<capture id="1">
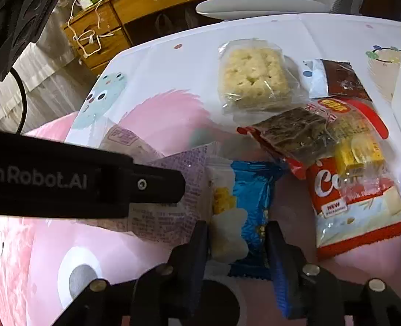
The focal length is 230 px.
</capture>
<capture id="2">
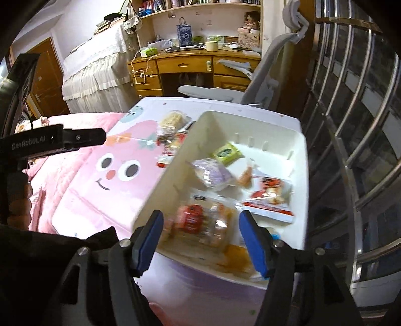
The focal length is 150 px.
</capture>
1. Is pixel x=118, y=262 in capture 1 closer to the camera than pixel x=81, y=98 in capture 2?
yep
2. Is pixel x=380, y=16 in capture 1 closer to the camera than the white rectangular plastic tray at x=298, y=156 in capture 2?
nope
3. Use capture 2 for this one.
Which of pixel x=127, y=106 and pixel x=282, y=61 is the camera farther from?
pixel x=127, y=106
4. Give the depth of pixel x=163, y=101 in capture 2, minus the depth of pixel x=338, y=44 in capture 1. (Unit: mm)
368
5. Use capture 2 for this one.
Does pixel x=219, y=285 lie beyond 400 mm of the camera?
nope
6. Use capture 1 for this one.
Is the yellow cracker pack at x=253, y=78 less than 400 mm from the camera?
yep
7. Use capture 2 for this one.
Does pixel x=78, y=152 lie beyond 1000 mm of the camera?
nope
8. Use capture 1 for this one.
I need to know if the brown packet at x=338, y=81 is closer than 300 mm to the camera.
yep
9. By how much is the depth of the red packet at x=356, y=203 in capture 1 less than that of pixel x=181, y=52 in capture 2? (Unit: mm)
864
